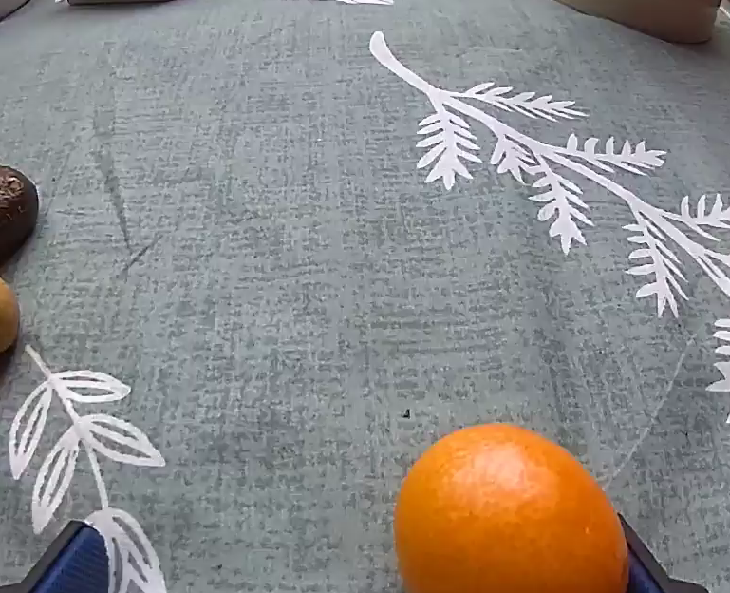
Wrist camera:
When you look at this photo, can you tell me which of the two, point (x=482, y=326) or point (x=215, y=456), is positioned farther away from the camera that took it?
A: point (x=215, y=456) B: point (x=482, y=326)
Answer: B: point (x=482, y=326)
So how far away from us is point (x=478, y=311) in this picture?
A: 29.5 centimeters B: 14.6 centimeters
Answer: B: 14.6 centimeters
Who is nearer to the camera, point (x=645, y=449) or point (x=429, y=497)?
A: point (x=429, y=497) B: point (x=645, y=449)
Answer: A: point (x=429, y=497)
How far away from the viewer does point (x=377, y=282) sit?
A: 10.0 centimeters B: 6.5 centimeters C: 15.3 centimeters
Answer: C: 15.3 centimeters
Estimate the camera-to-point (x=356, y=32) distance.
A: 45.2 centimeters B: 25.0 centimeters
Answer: B: 25.0 centimeters
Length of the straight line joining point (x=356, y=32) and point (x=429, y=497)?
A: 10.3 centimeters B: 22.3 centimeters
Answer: B: 22.3 centimeters
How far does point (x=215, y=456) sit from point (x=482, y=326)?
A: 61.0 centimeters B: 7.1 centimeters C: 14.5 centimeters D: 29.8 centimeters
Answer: B: 7.1 centimeters
